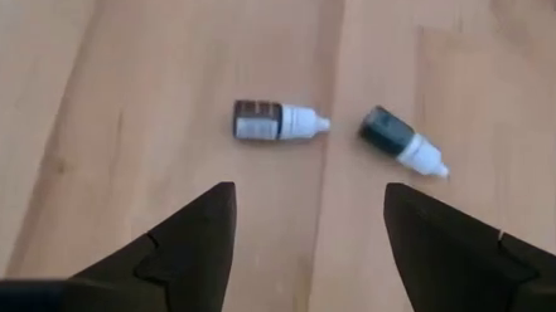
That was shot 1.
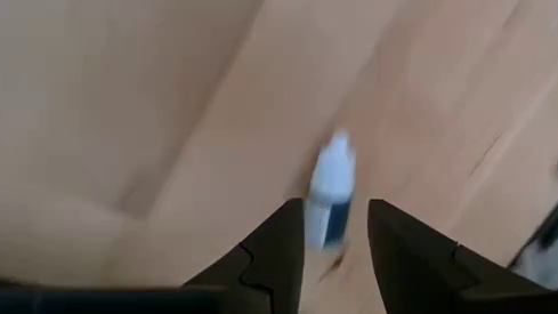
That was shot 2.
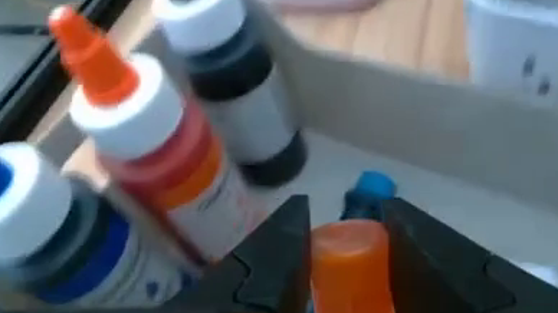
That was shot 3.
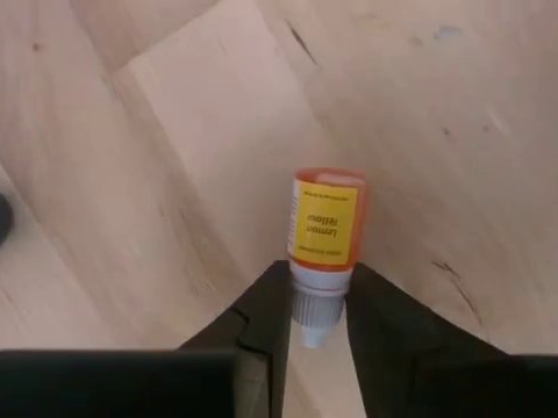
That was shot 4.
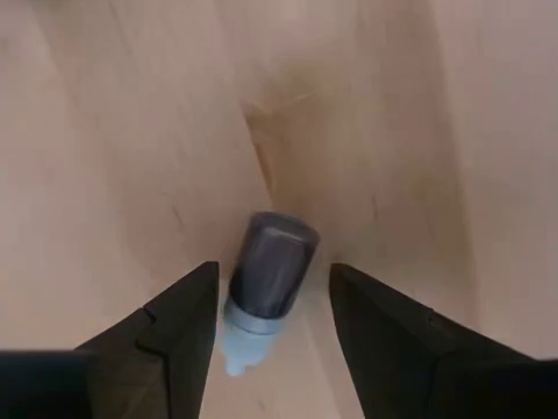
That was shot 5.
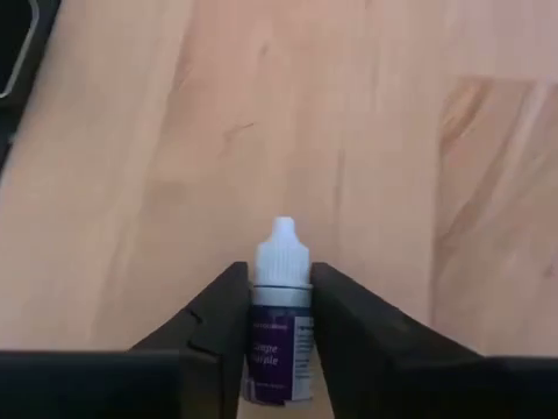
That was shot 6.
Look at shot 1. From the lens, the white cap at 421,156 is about 21 centimetres away.
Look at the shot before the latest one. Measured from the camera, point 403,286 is 11 centimetres away.
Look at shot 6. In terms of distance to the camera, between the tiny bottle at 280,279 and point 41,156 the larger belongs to point 41,156.
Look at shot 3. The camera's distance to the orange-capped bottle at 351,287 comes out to 9 centimetres.
